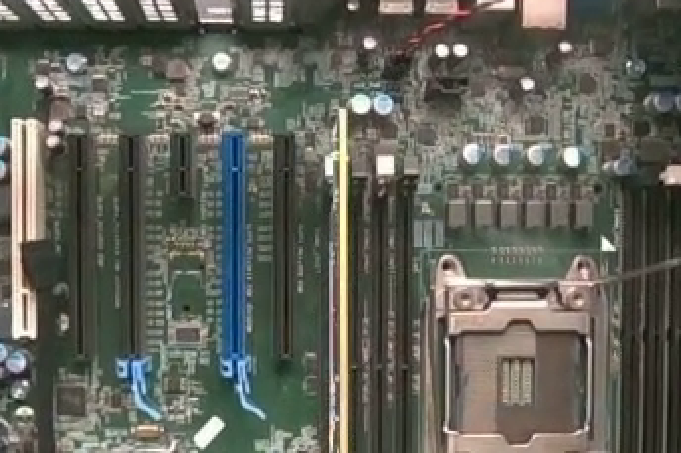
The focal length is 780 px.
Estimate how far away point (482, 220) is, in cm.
31.5
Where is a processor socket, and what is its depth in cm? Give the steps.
Location: (515, 351)
Edge pixels: (422, 380), (606, 377)
Apparent size = √((606 − 422)² + (380 − 377)²) = 184 px
Real size ≈ 7.7 cm
Depth = focal length × real size / apparent size = 780 × 7.7 / 184 = 32.6 cm
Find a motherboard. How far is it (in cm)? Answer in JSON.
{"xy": [375, 238], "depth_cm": 31.7}
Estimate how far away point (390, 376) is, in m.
0.319
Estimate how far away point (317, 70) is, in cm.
31.8
